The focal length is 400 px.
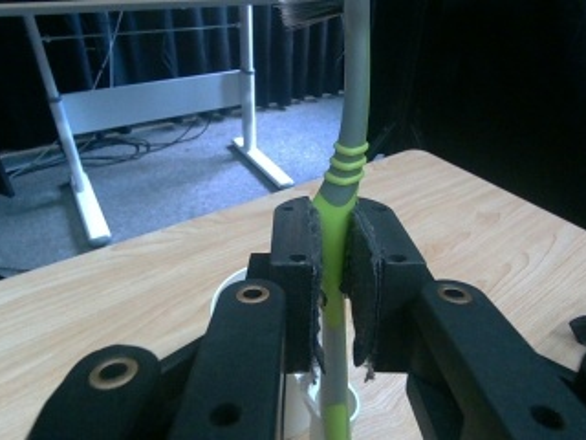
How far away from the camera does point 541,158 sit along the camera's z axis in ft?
3.62

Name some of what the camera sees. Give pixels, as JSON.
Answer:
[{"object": "white mug", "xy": [237, 277]}]

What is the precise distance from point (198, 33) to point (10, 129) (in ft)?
3.14

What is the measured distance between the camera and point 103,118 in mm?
1484

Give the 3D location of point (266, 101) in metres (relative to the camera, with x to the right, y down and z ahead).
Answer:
(-0.158, -0.709, 2.386)

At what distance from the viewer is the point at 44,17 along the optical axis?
5.027ft

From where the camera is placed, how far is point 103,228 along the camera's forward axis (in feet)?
4.45

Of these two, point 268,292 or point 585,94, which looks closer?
point 268,292

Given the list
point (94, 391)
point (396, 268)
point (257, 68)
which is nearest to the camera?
point (94, 391)

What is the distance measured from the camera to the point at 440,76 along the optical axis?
1335mm

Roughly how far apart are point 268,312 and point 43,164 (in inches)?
80.74

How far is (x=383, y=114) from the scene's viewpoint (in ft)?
5.21

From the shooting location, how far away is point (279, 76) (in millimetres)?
2337

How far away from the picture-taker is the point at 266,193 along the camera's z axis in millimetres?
1630

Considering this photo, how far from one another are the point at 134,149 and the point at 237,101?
57.0 centimetres

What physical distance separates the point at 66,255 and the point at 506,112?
1.45 metres

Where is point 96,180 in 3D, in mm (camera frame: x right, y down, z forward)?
(-820, -164, 1653)

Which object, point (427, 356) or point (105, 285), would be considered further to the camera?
point (105, 285)
